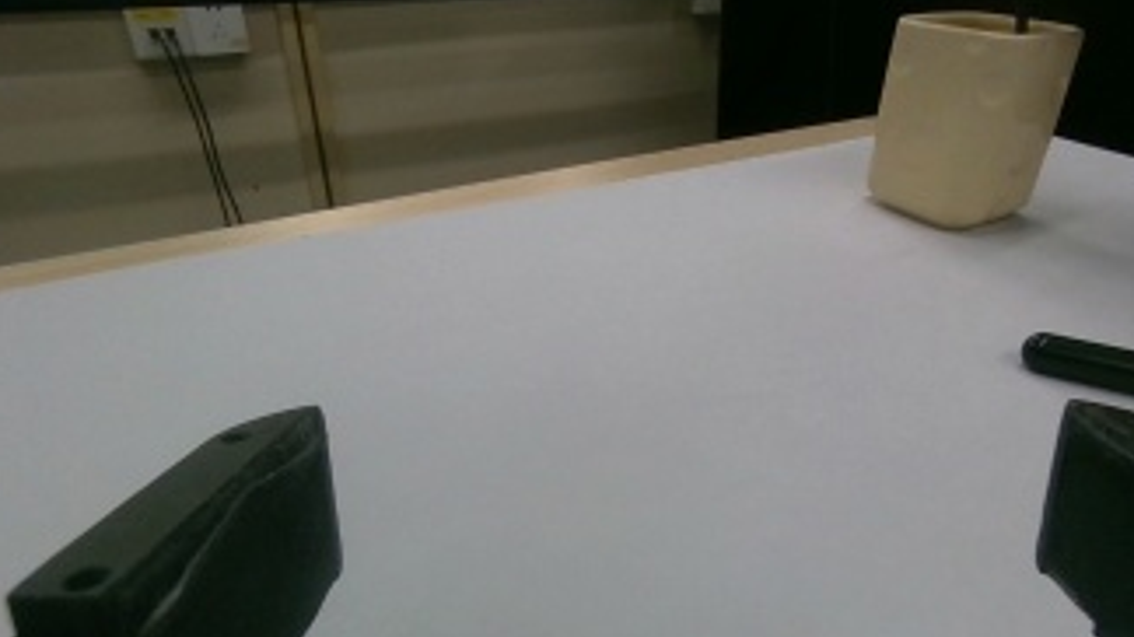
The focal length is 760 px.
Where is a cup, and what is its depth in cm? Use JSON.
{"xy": [974, 75], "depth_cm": 40.2}
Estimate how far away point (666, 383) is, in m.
0.30
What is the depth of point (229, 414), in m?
0.28
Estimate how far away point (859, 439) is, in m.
0.28
